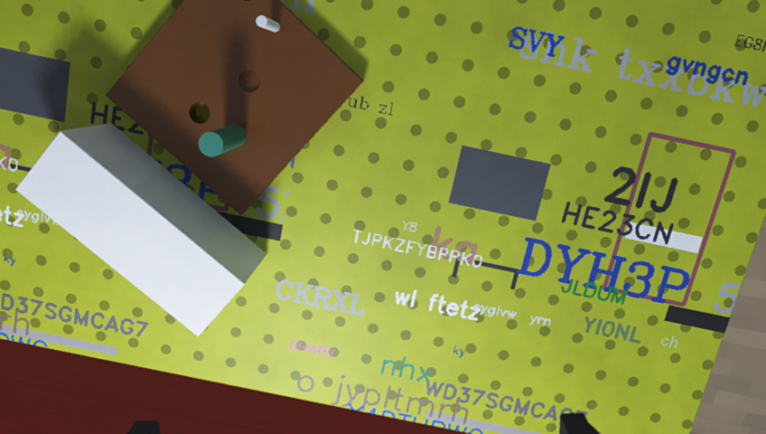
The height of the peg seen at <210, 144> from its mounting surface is 67 millimeters.
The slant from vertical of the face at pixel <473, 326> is 90°.
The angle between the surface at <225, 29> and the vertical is 90°.
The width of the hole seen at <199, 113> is 16 millimeters.
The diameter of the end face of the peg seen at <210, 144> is 17 millimeters.
